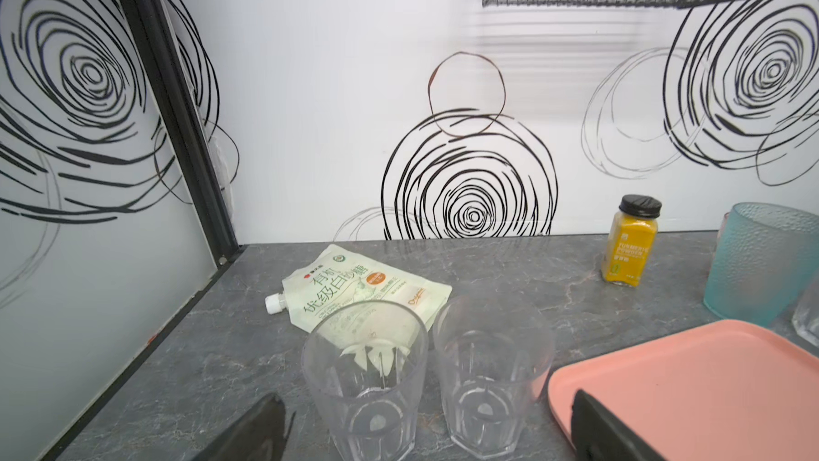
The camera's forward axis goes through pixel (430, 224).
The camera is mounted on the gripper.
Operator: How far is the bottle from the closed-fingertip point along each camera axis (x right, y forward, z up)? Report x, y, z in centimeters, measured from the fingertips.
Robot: (25.0, 27.9, 5.5)
